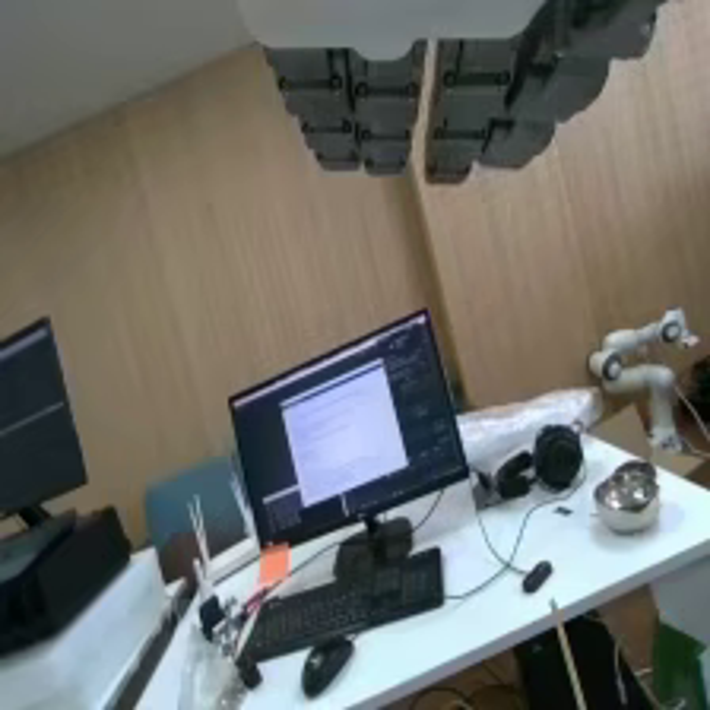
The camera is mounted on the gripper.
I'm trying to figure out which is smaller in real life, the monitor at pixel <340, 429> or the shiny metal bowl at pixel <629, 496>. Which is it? The shiny metal bowl
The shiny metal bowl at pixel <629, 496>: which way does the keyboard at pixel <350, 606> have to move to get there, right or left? Right
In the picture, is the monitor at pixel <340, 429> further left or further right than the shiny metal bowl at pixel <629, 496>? Left
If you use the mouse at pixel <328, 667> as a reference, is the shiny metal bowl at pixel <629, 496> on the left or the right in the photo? Right
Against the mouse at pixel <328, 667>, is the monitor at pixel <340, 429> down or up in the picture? Up
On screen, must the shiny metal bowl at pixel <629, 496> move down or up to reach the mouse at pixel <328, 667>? Down
